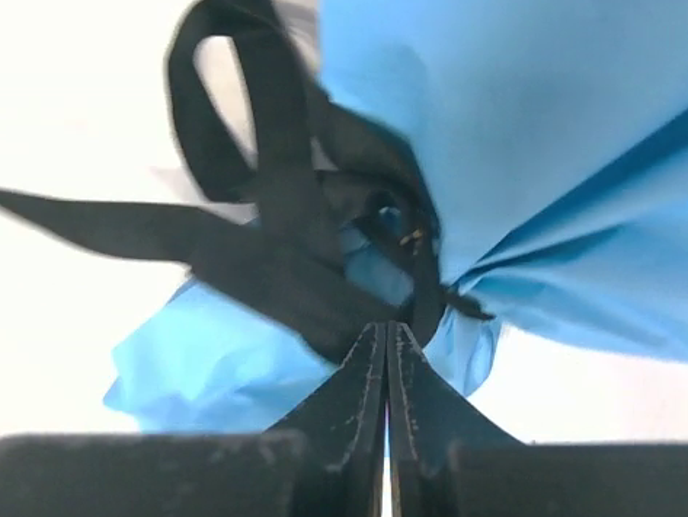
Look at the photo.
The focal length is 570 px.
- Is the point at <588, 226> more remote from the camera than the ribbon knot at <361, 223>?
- nope
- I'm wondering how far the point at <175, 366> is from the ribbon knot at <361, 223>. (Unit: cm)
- Straight line: 8.8 cm.
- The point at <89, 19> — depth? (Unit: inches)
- It's roughly 10.6 in from the lens.
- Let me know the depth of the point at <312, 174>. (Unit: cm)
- I'd estimate 19.9 cm.
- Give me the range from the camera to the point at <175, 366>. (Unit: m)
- Roughly 0.215 m from the viewpoint.
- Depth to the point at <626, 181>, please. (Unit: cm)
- 14.2 cm from the camera.
